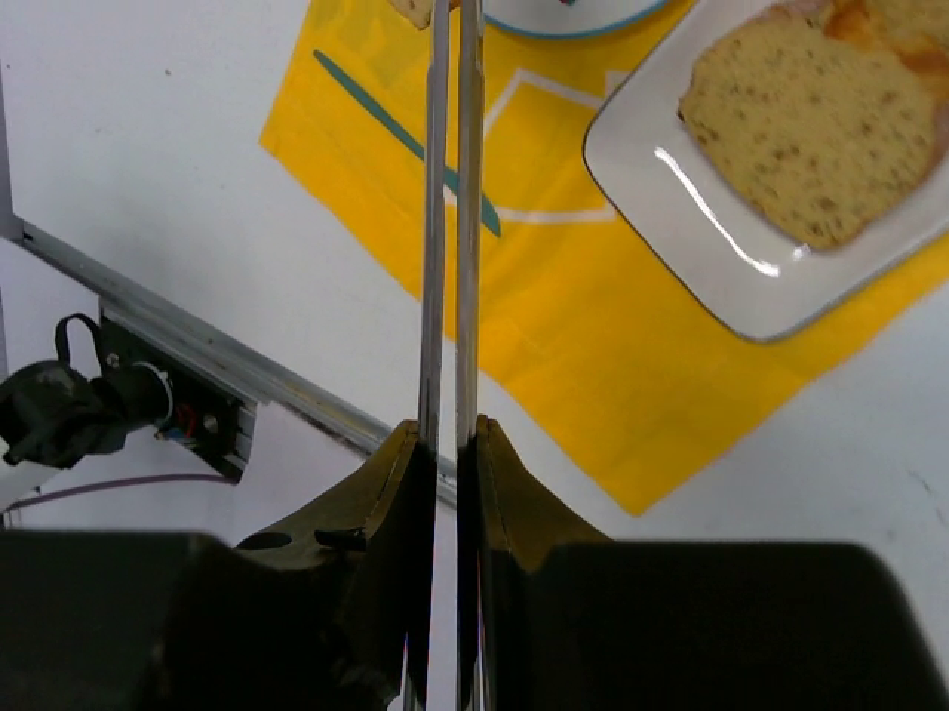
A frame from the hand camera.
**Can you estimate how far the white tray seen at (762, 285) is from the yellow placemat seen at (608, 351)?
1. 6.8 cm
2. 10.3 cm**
2

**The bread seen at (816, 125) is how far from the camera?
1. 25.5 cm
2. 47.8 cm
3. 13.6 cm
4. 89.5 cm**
1

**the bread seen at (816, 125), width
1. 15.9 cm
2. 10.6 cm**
2

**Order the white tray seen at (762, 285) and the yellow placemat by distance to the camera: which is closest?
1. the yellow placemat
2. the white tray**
2

